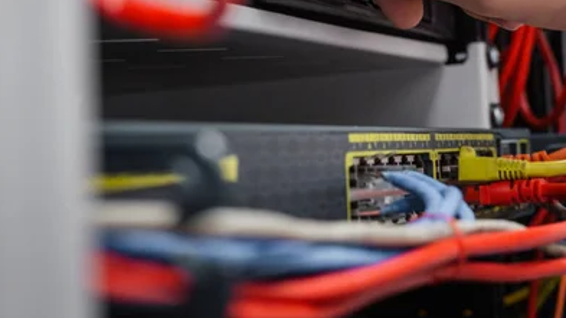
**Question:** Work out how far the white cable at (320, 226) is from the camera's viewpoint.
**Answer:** That's 69.4 centimetres.

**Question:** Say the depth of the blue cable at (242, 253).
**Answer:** Around 63.5 centimetres.

